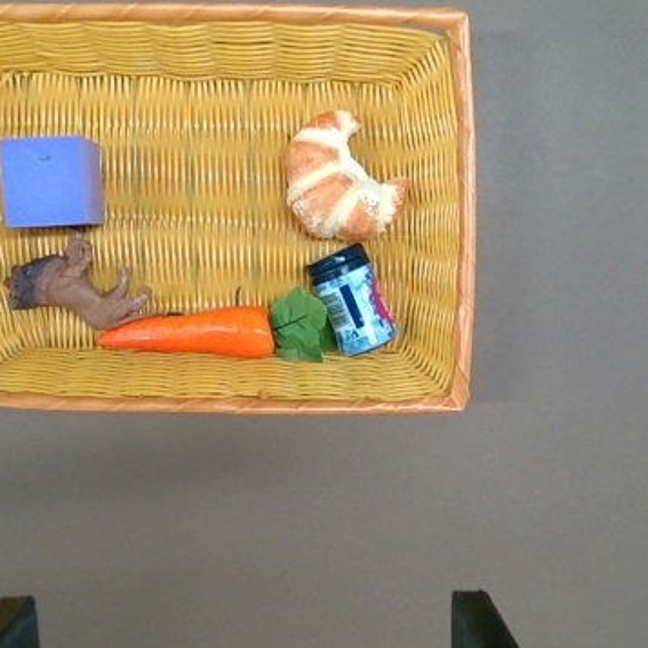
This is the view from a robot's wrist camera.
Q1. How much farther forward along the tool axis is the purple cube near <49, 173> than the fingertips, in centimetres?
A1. 35.2

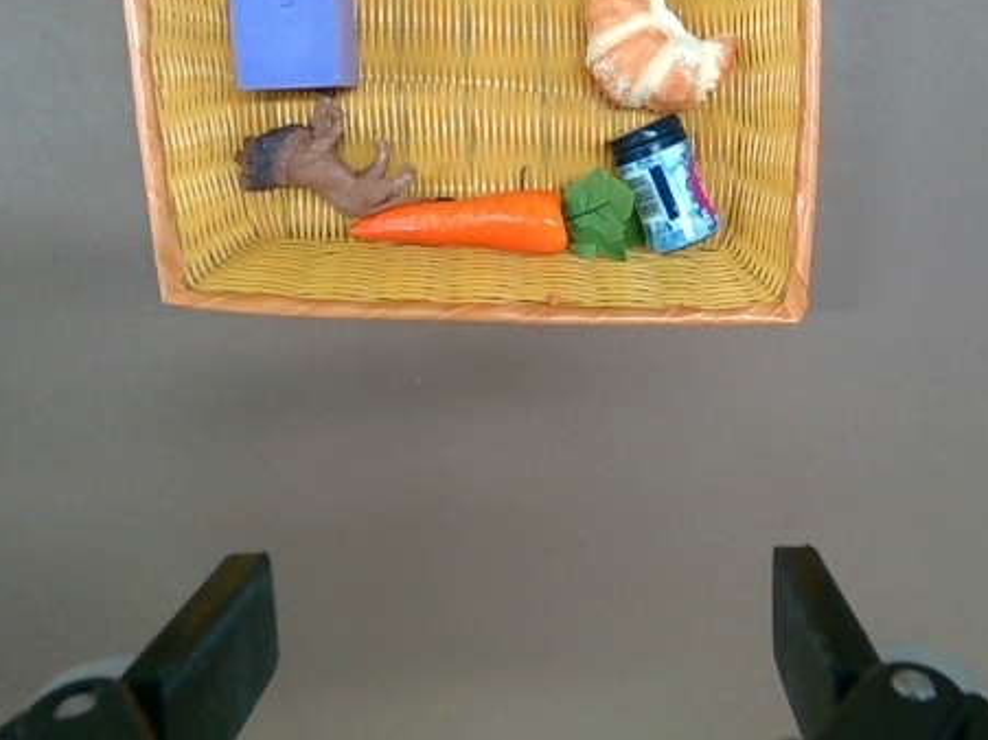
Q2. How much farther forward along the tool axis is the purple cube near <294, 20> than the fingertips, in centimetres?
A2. 33.9

